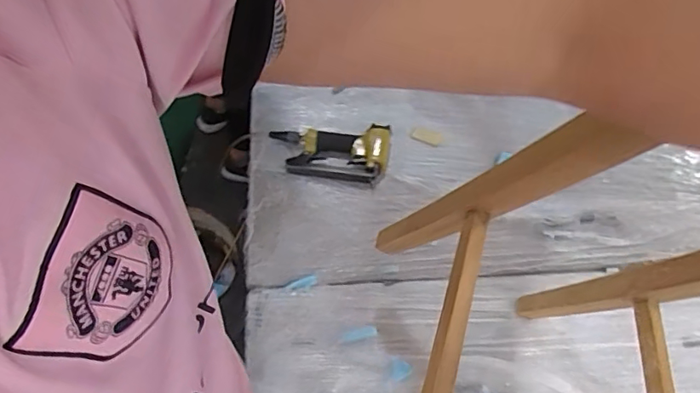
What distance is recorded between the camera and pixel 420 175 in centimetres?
102.9

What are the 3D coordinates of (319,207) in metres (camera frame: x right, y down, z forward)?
(-0.057, 0.020, 0.982)

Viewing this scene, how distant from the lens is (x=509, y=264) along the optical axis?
0.95 metres

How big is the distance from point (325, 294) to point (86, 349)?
68.0 cm

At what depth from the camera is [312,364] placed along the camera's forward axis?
0.84 m

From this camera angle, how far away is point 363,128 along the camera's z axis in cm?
106.8

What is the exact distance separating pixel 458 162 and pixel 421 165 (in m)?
0.08

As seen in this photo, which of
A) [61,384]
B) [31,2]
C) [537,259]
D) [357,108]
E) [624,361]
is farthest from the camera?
[357,108]

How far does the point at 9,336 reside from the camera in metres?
0.20

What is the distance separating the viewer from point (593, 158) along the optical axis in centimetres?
48.7

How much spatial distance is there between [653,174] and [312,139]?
70.0 cm

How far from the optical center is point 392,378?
0.83m

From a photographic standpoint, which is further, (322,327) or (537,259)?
(537,259)

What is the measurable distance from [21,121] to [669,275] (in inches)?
28.17

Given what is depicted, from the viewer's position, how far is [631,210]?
1.00m

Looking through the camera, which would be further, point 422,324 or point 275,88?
point 275,88

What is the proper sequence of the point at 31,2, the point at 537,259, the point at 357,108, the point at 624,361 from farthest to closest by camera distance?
the point at 357,108, the point at 537,259, the point at 624,361, the point at 31,2

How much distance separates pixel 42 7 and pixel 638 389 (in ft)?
3.09

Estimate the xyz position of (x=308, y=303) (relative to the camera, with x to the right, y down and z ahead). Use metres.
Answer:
(-0.070, 0.182, 0.888)

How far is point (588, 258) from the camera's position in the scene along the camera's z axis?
3.149 ft

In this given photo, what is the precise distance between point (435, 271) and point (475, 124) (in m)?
0.36

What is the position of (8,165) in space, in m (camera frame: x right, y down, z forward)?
(-0.123, -0.011, 0.188)

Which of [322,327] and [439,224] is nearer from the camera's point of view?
[439,224]
